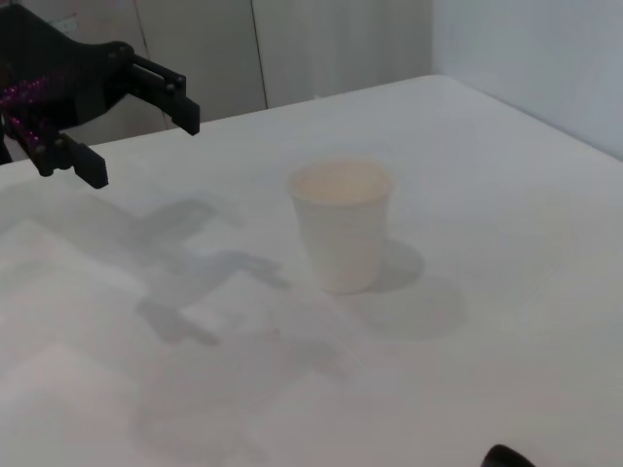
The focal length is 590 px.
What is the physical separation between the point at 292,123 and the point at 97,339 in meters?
0.40

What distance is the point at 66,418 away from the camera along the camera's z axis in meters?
0.35

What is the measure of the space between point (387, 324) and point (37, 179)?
430 mm

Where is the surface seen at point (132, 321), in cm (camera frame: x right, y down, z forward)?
(-13.3, 6.2, 42.4)

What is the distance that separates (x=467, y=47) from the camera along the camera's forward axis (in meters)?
0.75

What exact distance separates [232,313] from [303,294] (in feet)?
0.18

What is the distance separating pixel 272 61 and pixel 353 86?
1.681 feet

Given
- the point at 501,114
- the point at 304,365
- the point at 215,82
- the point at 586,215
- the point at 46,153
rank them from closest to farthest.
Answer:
the point at 46,153
the point at 304,365
the point at 586,215
the point at 501,114
the point at 215,82

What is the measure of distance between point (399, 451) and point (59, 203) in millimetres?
424

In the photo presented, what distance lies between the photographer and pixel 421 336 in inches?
15.47

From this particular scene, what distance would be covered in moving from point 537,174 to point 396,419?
330 millimetres

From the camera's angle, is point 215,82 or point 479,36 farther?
point 215,82

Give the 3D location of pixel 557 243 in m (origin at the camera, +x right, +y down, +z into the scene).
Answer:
(0.191, 0.007, 0.474)

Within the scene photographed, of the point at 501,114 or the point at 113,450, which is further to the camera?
the point at 501,114

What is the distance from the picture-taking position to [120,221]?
0.55 meters

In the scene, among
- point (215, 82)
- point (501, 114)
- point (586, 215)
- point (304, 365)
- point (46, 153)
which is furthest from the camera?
point (215, 82)

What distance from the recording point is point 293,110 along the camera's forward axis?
2.518 ft

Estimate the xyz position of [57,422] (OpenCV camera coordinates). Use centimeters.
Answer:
(-15.3, 11.1, 35.0)

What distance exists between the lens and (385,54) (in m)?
1.00

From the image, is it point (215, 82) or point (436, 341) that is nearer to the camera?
point (436, 341)

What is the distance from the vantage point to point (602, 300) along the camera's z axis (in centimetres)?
41.3

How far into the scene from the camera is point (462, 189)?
21.96 inches

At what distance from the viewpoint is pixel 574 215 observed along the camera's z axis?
506 mm
